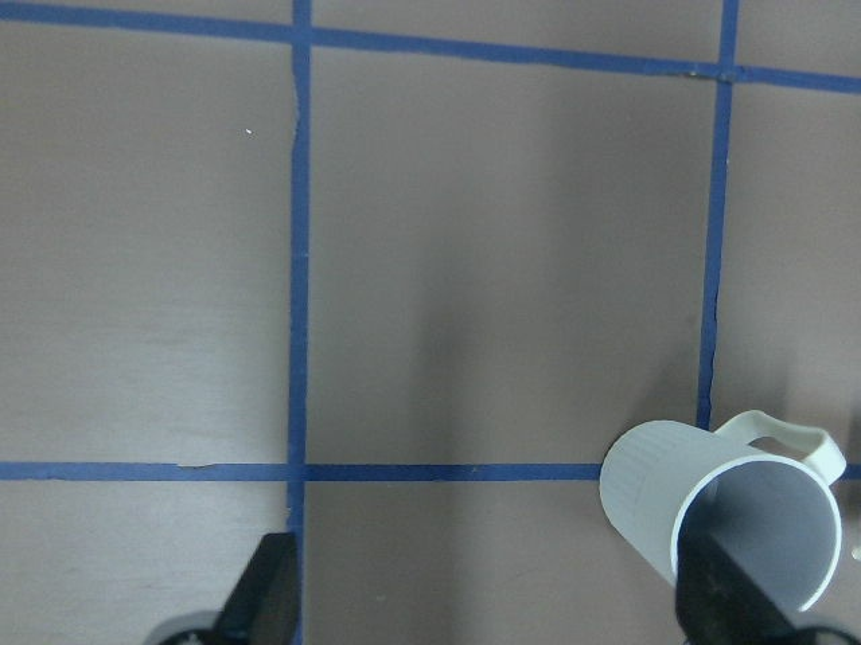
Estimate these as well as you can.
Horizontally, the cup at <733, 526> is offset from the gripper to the right.
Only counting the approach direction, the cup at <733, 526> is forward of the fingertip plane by 215 mm.
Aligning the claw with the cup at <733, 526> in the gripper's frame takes 173 mm right and 90 mm down.
